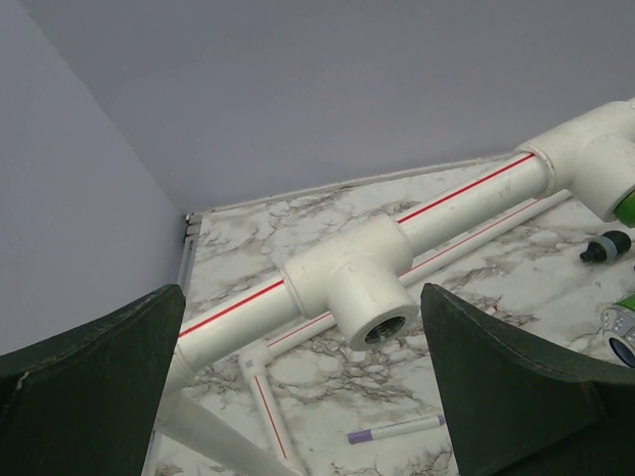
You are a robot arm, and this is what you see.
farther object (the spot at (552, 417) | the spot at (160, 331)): the spot at (160, 331)
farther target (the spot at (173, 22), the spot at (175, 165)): the spot at (175, 165)
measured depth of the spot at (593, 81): 65 centimeters
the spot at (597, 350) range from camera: 51 centimeters
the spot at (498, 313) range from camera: 57 centimeters
